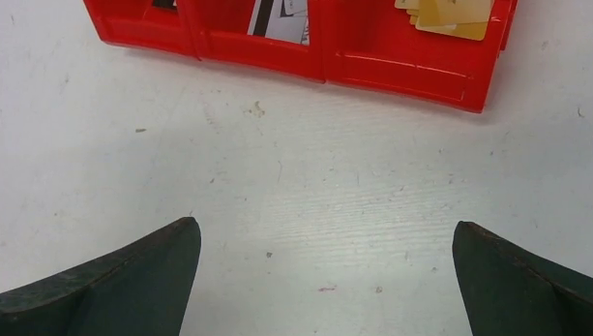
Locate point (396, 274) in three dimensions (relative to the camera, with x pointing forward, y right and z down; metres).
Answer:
(0.305, 0.074, 0.079)

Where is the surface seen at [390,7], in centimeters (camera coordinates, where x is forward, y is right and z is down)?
(34.3, 7.8, -13.2)

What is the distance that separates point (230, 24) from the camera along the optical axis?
0.38 m

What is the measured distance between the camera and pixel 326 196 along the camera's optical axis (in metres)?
0.34

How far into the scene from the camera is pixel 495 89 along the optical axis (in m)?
0.31

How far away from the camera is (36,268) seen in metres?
0.44

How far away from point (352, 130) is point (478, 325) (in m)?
0.24

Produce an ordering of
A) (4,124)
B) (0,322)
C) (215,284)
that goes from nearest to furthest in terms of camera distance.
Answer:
(0,322), (215,284), (4,124)

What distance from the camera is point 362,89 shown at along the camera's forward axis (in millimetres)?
347

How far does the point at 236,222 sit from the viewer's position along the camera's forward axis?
0.36 meters

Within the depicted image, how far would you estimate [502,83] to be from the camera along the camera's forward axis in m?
0.31

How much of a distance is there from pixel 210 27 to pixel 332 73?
115 mm

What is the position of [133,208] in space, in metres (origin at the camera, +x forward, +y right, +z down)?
(0.408, -0.152, 0.038)

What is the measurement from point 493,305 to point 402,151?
0.731 feet

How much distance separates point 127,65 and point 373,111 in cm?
27.0

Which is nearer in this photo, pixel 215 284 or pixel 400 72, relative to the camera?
pixel 400 72

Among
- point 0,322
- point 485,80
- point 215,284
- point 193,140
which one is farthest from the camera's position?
point 193,140

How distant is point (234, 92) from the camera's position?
394mm

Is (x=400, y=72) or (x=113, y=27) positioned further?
(x=113, y=27)

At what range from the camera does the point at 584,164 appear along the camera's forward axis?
0.896 feet

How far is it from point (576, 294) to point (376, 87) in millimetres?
250

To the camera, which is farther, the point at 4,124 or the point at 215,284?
the point at 4,124

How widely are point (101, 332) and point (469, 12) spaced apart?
32.6 centimetres
